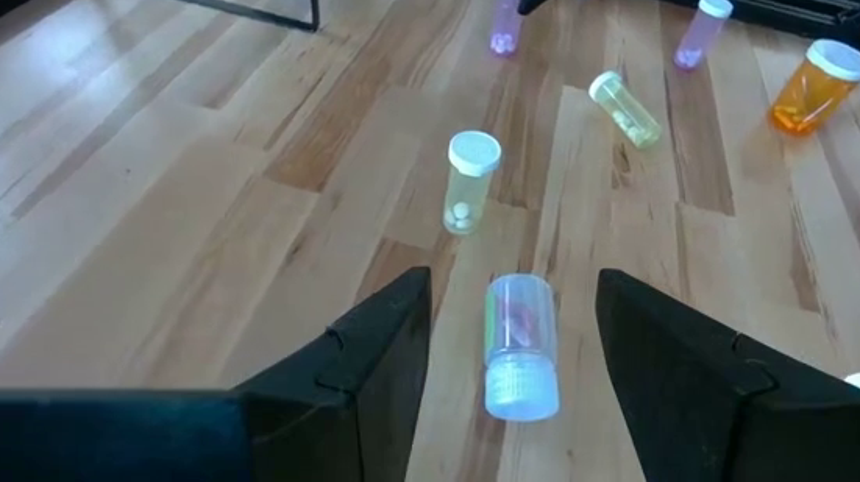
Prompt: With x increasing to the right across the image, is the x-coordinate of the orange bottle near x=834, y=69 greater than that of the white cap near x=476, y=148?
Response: Yes.

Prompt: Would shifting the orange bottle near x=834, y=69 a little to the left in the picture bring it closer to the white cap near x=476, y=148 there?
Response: Yes.

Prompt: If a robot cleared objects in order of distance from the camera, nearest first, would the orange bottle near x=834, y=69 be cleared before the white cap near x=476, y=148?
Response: No.

